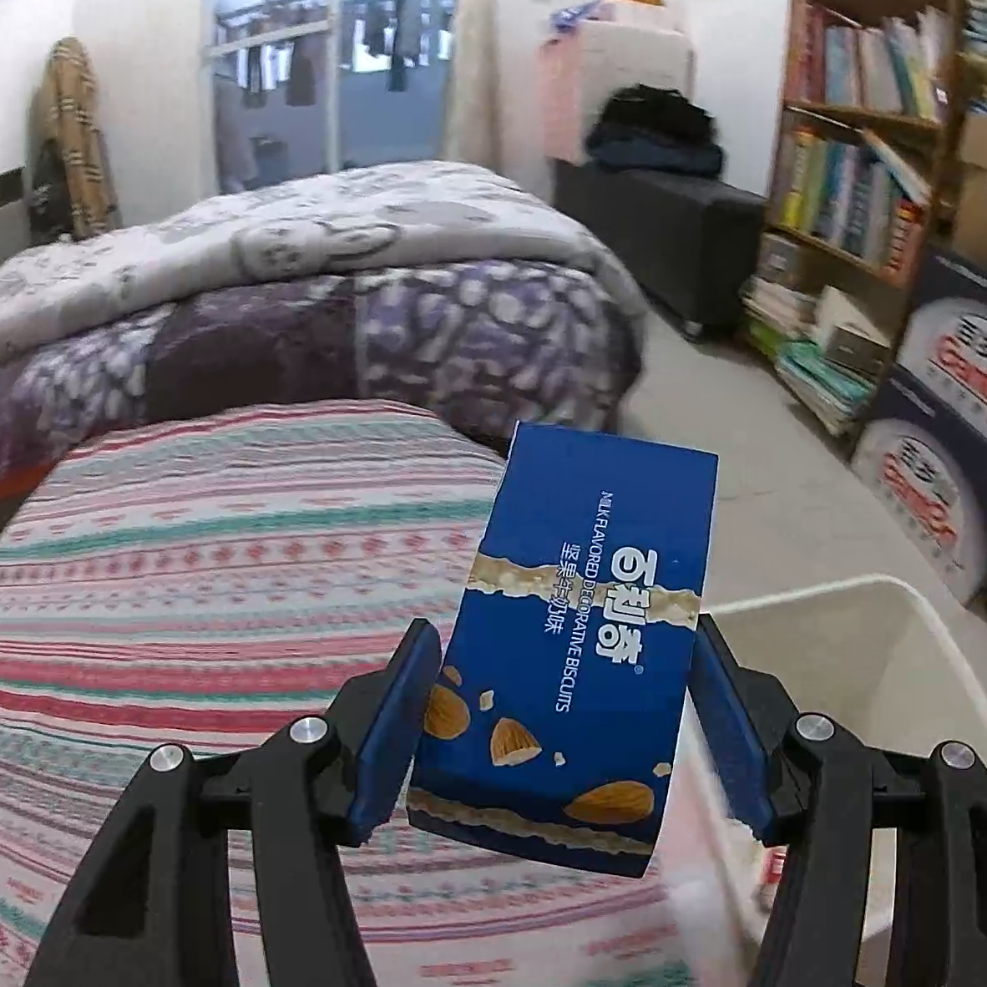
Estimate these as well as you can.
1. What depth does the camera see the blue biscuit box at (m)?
0.105 m
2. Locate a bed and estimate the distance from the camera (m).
x=462, y=332, 0.494 m
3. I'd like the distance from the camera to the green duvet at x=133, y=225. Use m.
not in view
